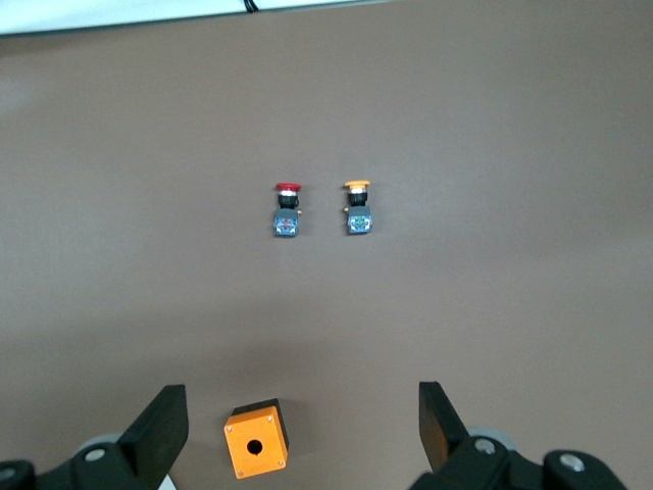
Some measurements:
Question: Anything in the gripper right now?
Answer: No, the jaws are open and nothing is between their tips.

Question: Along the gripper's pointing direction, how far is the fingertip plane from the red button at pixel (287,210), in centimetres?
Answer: 42.9 cm

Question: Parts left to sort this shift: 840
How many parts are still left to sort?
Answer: There are 840 parts left to sort this shift.

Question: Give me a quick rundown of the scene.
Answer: Two small push-button style parts, one with a red top and one with a yellow-orange top, lie side by side on a plain grey-brown surface. Nearer the camera is an orange box with a dark base and a round hole in its face. Black gripper fingers come in from the two lower corners.

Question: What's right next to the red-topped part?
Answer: A similar part with a yellow-orange top sits just to its right.

